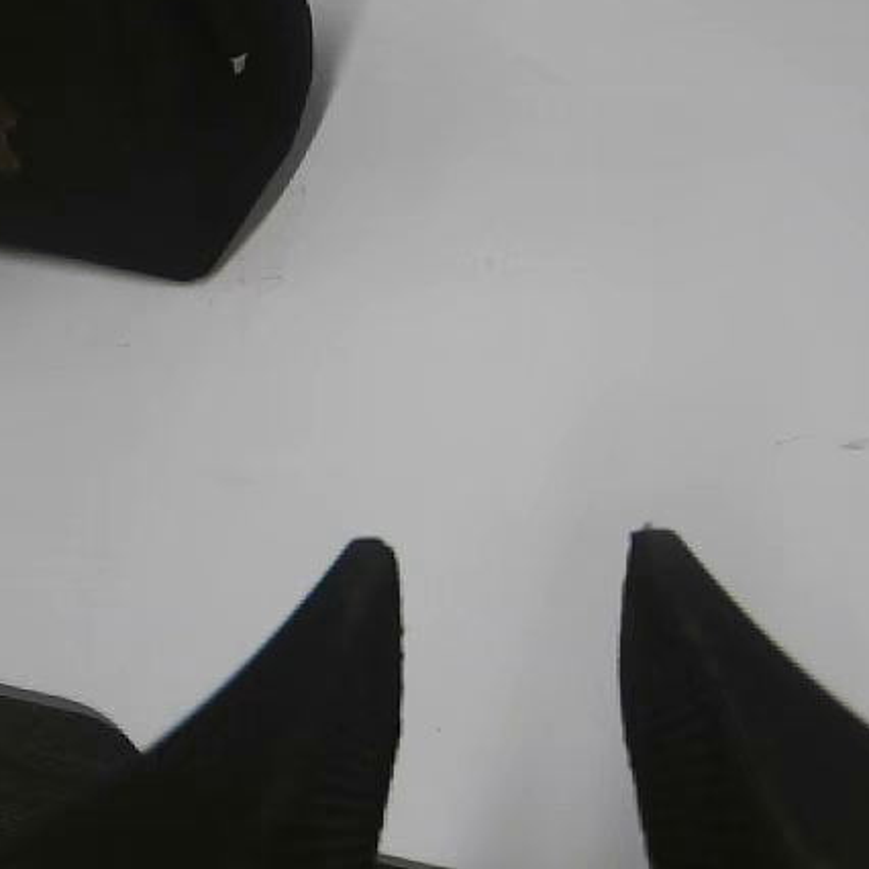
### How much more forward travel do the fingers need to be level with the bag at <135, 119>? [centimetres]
Approx. 27.7 centimetres

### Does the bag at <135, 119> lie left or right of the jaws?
Left

